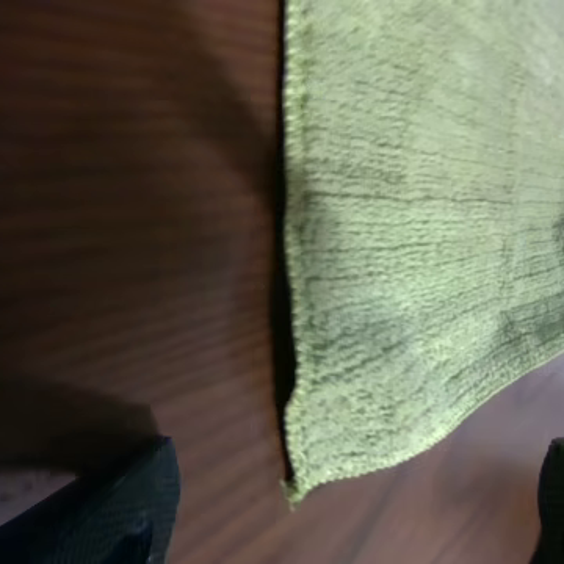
[request] Could you estimate how far the green cloth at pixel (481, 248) is from the camera? In centimeters, please. Return JSON.
[reply] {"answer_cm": 21.4}
[request] How far do I need to slide sideways to line up with the green cloth? In centimeters, please. Return JSON. Positive means right.
[reply] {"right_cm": 5.4}
